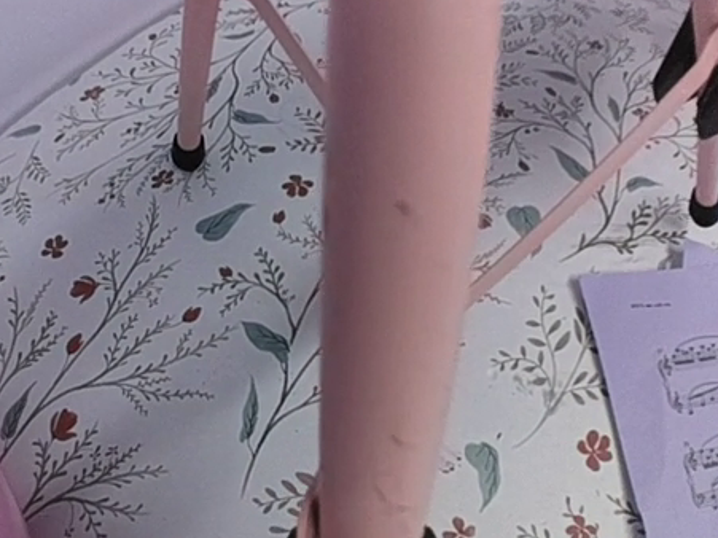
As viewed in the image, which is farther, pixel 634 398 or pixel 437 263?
pixel 634 398

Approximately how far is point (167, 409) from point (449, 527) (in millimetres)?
127

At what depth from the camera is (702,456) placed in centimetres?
19.8

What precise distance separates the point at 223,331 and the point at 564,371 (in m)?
0.155

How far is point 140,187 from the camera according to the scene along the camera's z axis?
297 millimetres

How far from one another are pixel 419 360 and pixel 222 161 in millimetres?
285

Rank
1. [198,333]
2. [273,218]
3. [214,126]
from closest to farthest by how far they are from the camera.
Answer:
[198,333]
[273,218]
[214,126]

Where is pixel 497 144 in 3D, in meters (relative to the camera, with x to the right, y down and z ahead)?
(0.083, -0.075, 0.314)

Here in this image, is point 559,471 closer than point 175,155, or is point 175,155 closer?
point 559,471

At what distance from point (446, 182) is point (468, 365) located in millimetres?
203

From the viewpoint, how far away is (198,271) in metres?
0.262

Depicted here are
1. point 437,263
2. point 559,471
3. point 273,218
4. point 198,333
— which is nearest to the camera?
point 437,263

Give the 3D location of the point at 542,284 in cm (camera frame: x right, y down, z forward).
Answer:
(8.9, 0.7, 25.5)

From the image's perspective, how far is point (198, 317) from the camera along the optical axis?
247 mm

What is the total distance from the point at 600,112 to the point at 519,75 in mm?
63

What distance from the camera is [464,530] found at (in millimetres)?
190

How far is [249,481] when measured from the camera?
7.97 inches

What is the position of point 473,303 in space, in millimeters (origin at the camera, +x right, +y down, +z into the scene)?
(52, 16, 244)

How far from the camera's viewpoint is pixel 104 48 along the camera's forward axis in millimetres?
403

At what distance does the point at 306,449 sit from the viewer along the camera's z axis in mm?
211

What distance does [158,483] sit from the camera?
20.1 centimetres

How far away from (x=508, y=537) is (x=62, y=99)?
40.0cm
